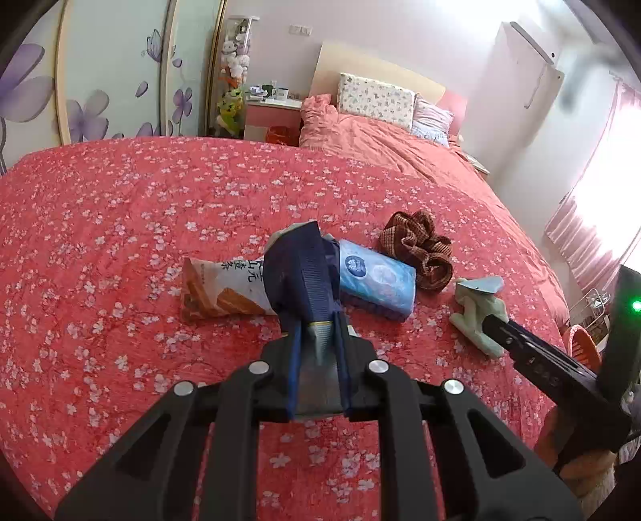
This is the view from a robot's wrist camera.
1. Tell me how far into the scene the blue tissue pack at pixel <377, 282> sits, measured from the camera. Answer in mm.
189 millimetres
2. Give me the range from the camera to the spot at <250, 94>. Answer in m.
1.512 metres
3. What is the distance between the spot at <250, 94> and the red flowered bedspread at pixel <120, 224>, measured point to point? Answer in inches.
72.8 inches
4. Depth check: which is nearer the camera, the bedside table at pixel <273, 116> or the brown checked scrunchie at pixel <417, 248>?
the brown checked scrunchie
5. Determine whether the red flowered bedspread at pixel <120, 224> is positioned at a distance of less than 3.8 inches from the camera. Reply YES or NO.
NO
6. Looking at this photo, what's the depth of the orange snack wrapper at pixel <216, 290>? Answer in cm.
15.2 centimetres
